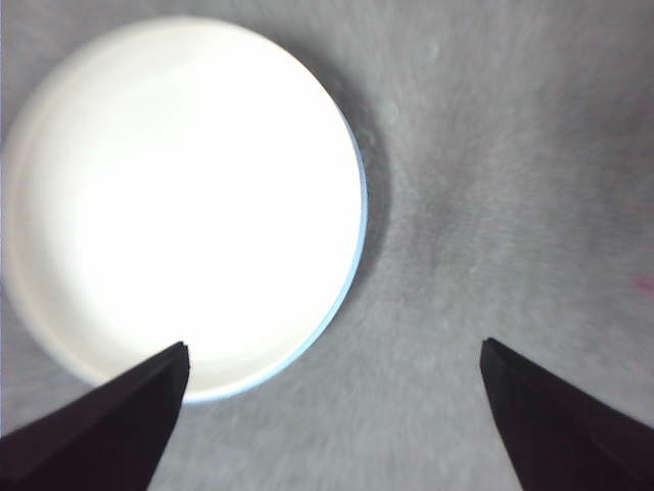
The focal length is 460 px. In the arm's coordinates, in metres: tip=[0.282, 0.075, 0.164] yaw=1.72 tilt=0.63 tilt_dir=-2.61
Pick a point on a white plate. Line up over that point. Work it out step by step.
White plate: at (179, 199)
Where the gripper would land: (398, 347)
Offset right in the image ~ -0.126 m
Offset up in the image ~ 0.085 m
Image right, in the arm's axes = (cos(yaw), sin(yaw)) = (cos(1.72), sin(1.72)) = (-0.149, 0.989)
Image up, in the arm's axes = (-sin(yaw), cos(yaw)) = (-0.989, -0.149)
Move = offset right * image right + offset up * image up = -0.126 * (-0.149, 0.989) + 0.085 * (-0.989, -0.149) = (-0.065, -0.137) m
Goal = tip + move = (0.282, 0.075) + (-0.065, -0.137) = (0.217, -0.062) m
Distance to move = sqrt((-0.065)**2 + (-0.137)**2) = 0.152 m
Lined up before moving (within 0.02 m)? 0.152 >= 0.02, so no
